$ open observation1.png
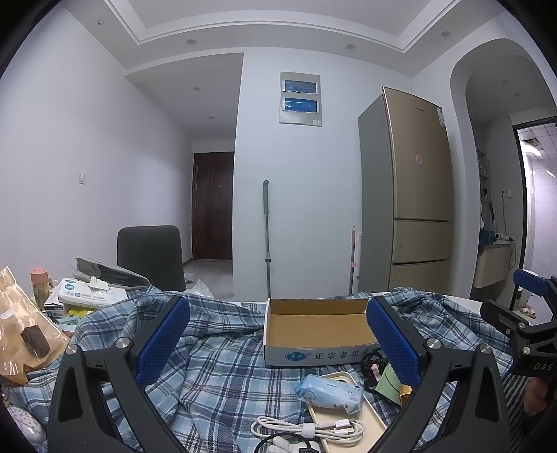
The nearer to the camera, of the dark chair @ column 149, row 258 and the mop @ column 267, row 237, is the dark chair.
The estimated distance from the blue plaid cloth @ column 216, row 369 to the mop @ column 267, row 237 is 4.1 feet.
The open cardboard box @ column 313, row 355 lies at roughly 0.9 feet from the camera.
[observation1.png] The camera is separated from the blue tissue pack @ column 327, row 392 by 0.6 feet.
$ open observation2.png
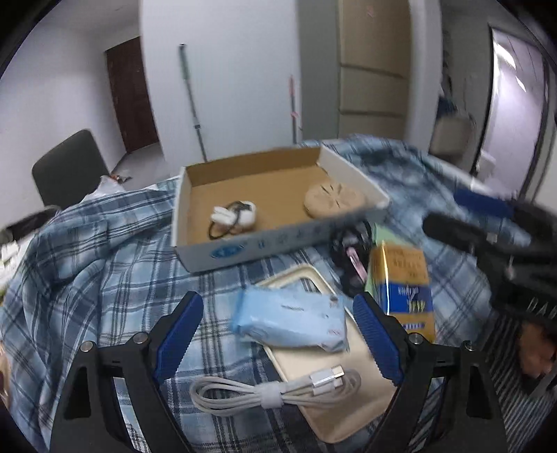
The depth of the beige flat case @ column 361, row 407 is 0.4 feet.
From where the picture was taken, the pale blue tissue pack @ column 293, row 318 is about 0.4 feet away.
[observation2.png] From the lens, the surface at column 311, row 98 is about 3.6 feet away.
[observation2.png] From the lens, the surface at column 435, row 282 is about 0.6 feet away.
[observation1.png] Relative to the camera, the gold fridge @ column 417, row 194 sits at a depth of 3.4 feet.
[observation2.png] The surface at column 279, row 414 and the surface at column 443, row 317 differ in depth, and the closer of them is the surface at column 279, row 414.
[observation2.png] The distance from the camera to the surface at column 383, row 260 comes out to 0.5 feet.
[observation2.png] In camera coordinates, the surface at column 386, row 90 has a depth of 2.8 feet.
